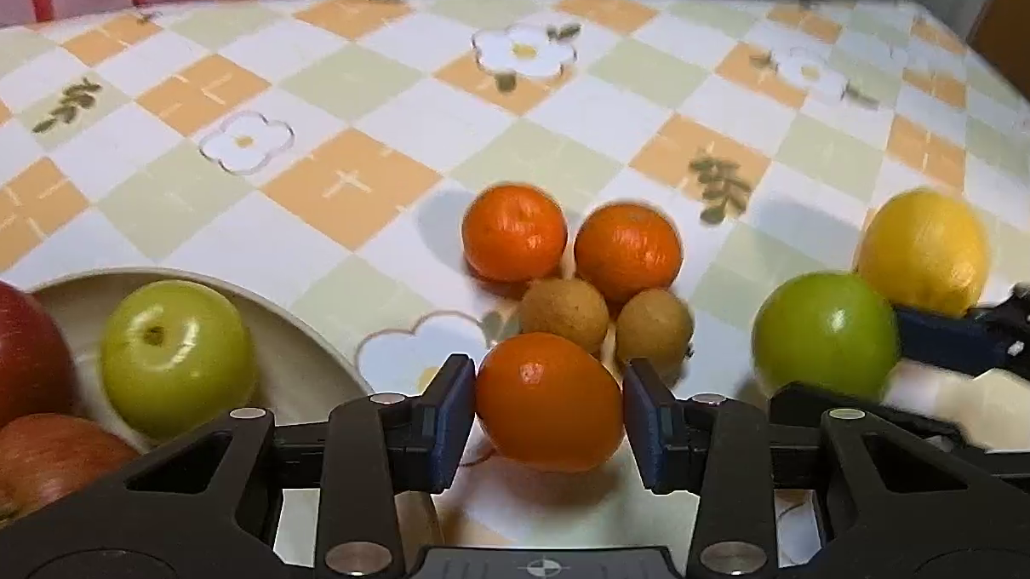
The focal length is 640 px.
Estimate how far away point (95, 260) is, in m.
0.207
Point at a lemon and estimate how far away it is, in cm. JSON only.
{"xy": [924, 246], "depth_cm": 20.6}
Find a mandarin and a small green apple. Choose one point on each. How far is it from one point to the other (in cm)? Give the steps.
Mandarin: pixel (546, 399), depth ~ 14.1 cm
Small green apple: pixel (177, 353), depth ~ 14.3 cm
Difference in the image plane ~ 9.6 cm
Depth difference = 14.3 - 14.1 = 0.2 cm
Distance = sqrt(difference in the image plane**2 + depth difference**2) = sqrt(9.6**2 + 0.2**2) = 9.6 cm
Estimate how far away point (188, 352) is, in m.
0.145
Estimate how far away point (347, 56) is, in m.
0.319
